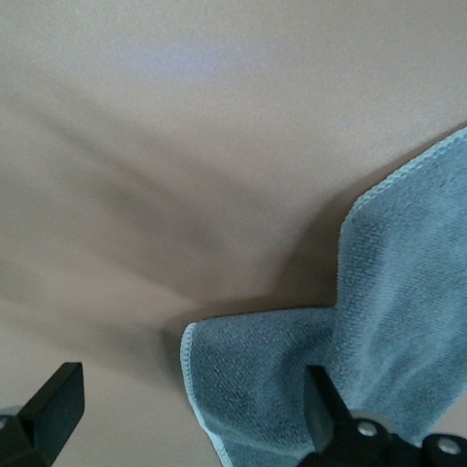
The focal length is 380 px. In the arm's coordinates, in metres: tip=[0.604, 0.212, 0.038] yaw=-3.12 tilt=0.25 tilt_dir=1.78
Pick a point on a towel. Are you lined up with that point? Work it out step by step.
Towel: pixel (435, 286)
Going straight down, the gripper lands at: (197, 329)
Gap right in the image ≈ 0.123 m
Gap up in the image ≈ 0.019 m
Image right, in the arm's axes = (cos(yaw), sin(yaw)) = (cos(-3.12), sin(-3.12)) = (-1.000, -0.022)
Image up, in the arm's axes = (-sin(yaw), cos(yaw)) = (0.022, -1.000)
Move = gap right × image right + gap up × image up = 0.123 × (-1.000, -0.022) + 0.019 × (0.022, -1.000) = (-0.123, -0.022) m
Goal = tip + move = (0.604, 0.212) + (-0.123, -0.022) = (0.481, 0.190) m
Length of the move = √((-0.123)² + (-0.022)²) = 0.125 m
Lined up (within 0.02 m)? 0.125 ≥ 0.02, so no
